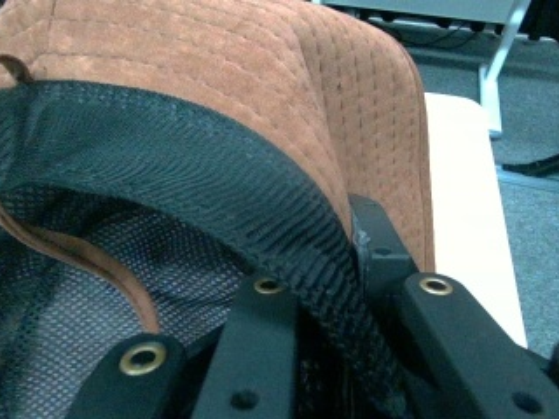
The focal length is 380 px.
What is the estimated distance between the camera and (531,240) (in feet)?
3.414

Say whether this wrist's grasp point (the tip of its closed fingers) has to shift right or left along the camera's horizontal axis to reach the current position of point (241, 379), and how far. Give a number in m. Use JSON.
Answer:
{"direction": "left", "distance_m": 0.018}

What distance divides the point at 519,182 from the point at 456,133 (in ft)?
3.254

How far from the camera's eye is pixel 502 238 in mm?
300

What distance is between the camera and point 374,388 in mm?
67

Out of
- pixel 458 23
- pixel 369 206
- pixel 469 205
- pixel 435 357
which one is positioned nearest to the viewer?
pixel 435 357

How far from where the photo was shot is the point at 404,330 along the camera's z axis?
6.9 centimetres

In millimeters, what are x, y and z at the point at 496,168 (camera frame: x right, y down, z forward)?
(718, -136, 1221)

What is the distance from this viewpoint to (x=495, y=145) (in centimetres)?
130.8

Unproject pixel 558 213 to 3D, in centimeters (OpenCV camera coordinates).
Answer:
(83.6, 1.3, 110.0)

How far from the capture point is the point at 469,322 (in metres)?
0.061

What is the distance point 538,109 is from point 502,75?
0.836 ft

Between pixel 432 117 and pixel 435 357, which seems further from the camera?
pixel 432 117

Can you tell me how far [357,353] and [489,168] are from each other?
0.346m

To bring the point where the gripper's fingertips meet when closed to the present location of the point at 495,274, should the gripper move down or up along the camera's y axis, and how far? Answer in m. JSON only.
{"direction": "down", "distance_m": 0.043}

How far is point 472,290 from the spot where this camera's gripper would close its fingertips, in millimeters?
211

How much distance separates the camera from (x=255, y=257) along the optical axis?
67mm

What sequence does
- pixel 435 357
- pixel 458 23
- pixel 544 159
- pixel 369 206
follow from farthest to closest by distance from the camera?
pixel 458 23, pixel 544 159, pixel 369 206, pixel 435 357

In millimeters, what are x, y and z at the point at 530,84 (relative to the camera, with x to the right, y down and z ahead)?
(1074, -535, 1575)

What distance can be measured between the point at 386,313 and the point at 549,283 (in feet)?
3.673

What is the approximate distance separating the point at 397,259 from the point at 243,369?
3.9 centimetres

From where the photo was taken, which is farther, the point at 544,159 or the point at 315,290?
the point at 544,159

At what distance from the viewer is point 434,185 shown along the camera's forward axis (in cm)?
33.9

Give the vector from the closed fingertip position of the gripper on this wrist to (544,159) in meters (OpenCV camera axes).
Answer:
(0.823, -0.164, 1.049)

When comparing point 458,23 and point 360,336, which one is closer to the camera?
point 360,336

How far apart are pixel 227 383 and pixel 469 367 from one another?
34 millimetres

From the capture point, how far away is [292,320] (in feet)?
0.215
